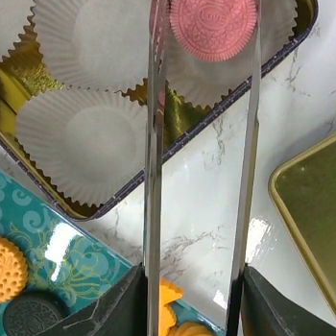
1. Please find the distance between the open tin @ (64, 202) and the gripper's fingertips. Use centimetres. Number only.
10.3
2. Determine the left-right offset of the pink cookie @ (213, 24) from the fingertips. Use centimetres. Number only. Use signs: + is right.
+1.1
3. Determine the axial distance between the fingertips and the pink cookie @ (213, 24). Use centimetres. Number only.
11.8
